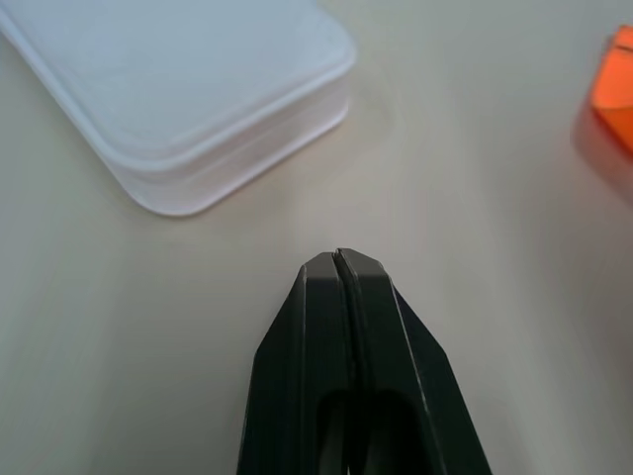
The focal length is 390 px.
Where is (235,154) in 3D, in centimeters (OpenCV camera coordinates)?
(-2.0, -2.2, 10.5)

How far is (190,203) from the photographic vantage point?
10.8cm

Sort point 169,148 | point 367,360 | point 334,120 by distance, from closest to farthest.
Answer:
point 367,360 → point 169,148 → point 334,120

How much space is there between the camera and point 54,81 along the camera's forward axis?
0.10 metres

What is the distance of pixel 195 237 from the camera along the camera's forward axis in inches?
4.32

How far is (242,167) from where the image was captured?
11.2 centimetres

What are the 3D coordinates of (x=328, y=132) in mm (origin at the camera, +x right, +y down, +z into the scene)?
(6, -35, 131)

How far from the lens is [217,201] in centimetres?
11.4

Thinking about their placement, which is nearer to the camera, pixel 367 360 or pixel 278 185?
pixel 367 360

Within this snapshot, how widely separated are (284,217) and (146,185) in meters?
0.04

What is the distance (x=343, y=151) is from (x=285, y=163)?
0.02 meters

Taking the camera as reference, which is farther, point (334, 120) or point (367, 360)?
point (334, 120)

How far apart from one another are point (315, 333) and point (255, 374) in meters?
0.01

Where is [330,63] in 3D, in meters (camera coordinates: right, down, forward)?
(0.005, -0.049, 0.109)

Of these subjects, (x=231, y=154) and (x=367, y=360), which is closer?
(x=367, y=360)

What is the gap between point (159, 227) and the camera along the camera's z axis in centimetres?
11.0

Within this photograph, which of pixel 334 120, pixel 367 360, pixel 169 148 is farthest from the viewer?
pixel 334 120

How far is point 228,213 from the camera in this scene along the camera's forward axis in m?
0.11

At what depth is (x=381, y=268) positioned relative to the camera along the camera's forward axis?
0.254 feet

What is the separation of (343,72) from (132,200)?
71mm

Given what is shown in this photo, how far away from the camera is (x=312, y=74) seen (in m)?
0.11

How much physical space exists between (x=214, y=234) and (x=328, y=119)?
52mm
